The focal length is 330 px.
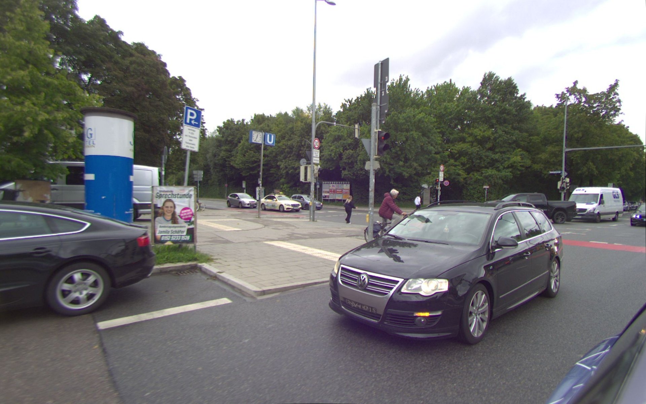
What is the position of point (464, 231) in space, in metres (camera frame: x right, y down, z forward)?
(2.40, 0.53, 5.50)

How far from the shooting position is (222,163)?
5978cm

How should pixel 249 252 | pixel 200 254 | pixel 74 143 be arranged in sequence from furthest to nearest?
1. pixel 74 143
2. pixel 249 252
3. pixel 200 254

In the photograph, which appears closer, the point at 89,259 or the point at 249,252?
the point at 89,259

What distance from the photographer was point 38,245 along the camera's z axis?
4123 mm

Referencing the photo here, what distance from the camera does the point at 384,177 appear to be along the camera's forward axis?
39.1 metres

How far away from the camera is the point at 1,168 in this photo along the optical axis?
10.6 meters

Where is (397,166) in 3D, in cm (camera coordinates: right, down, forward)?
(847, -326, 3599)

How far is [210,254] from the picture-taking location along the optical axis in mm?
7817

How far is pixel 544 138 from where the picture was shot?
42.1 meters

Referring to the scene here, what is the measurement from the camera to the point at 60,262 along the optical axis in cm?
399

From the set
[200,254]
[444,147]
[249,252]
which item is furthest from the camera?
[444,147]

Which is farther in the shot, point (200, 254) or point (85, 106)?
point (85, 106)

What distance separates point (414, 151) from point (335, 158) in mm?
8691

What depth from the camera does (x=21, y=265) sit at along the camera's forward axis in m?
3.73

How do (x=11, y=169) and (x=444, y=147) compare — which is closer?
(x=11, y=169)

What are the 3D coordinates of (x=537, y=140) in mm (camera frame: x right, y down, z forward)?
(25314, -6451, 38631)

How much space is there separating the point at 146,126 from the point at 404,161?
30.2 m

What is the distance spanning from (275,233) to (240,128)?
50002mm

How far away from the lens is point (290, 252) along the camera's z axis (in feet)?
28.0

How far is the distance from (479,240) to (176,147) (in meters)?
32.4

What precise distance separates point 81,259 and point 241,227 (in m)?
9.01

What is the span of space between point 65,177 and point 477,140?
134ft
